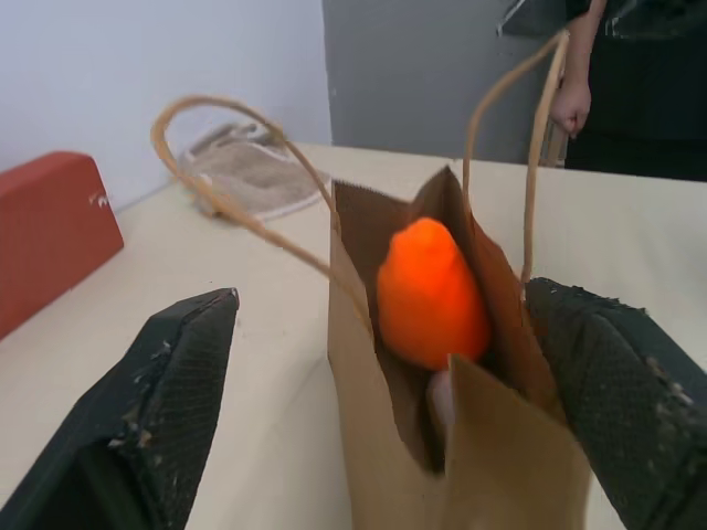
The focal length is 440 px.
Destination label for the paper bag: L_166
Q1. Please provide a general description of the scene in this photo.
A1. A brown paper bag with handles stands on a pale tabletop between two dark gripper fingers, with a bright orange object inside it. A red object is at the left, and a crumpled greyish cloth lies behind the bag. Part of a person in dark clothing is visible in the background.

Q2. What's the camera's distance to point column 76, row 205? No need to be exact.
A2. 45 centimetres

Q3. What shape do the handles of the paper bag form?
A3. The handles form curved loops.

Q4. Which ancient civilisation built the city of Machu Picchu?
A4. The Inca civilisation

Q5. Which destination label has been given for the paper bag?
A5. The destination label given for the paper bag is L_166.

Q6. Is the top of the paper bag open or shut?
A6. The top of the paper bag is open.

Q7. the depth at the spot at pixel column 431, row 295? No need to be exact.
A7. 19 centimetres

